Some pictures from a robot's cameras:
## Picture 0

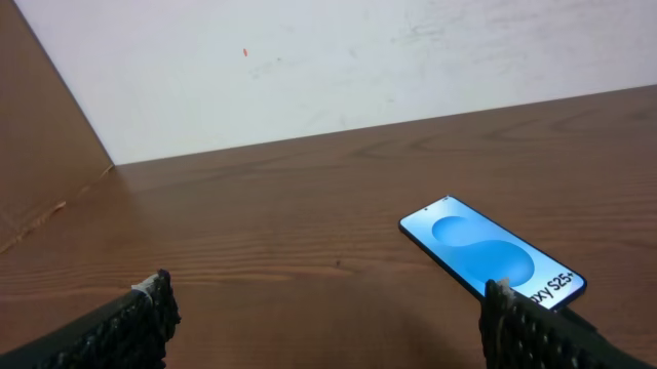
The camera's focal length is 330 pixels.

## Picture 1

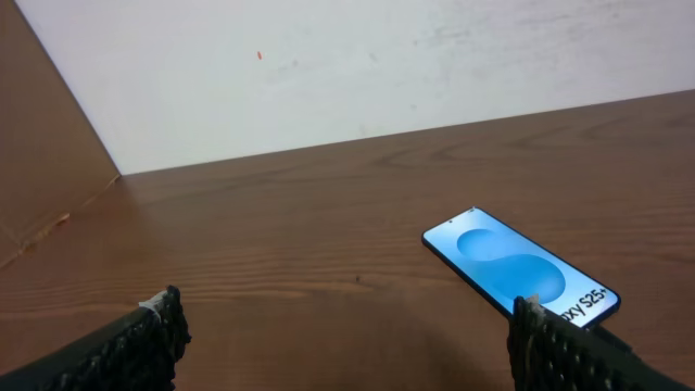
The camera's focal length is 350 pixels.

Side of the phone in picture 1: right.
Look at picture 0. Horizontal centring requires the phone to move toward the left.
